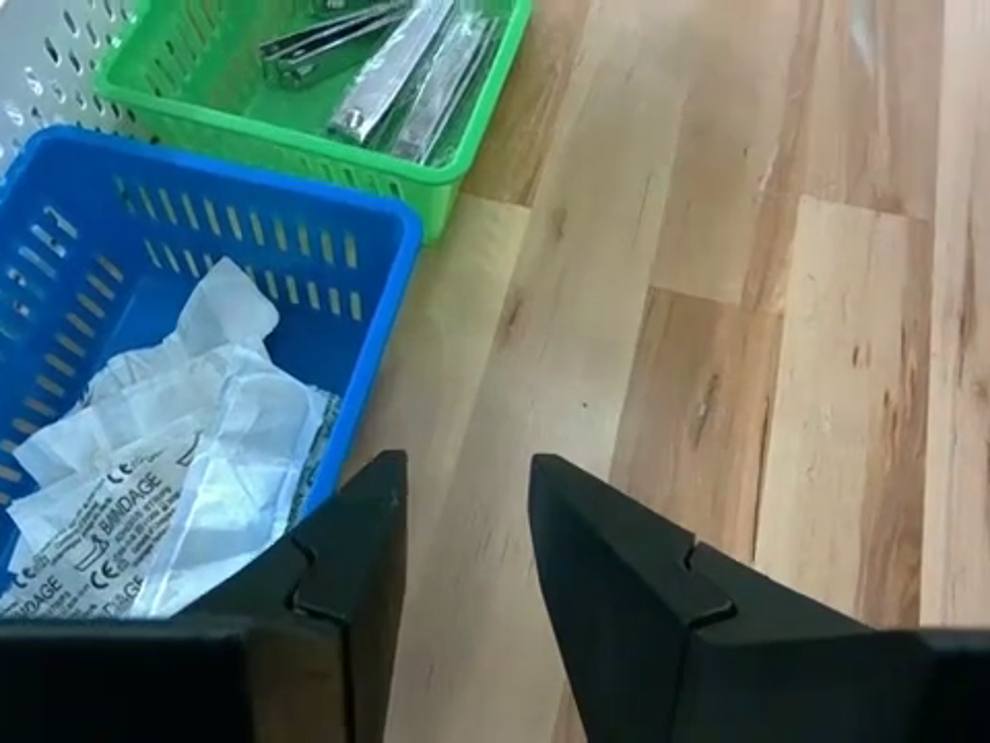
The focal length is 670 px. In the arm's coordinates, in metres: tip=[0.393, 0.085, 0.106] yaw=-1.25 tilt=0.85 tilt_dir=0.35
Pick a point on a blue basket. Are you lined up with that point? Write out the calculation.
Blue basket: at (54, 289)
Spot straight below the gripper: (459, 599)
Gap right in the image ≈ -0.118 m
Gap up in the image ≈ 0.080 m
Image right, in the arm's axes = (cos(yaw), sin(yaw)) = (cos(-1.25), sin(-1.25)) = (0.315, -0.949)
Image up, in the arm's axes = (-sin(yaw), cos(yaw)) = (0.949, 0.315)
Move = gap right * image right + gap up * image up = -0.118 * (0.315, -0.949) + 0.080 * (0.949, 0.315) = (0.039, 0.137) m
Goal = tip + move = (0.393, 0.085) + (0.039, 0.137) = (0.432, 0.222) m
Length of the move = sqrt(0.039^2 + 0.137^2) = 0.142 m
Lined up (within 0.02 m)? 0.142 >= 0.02, so no
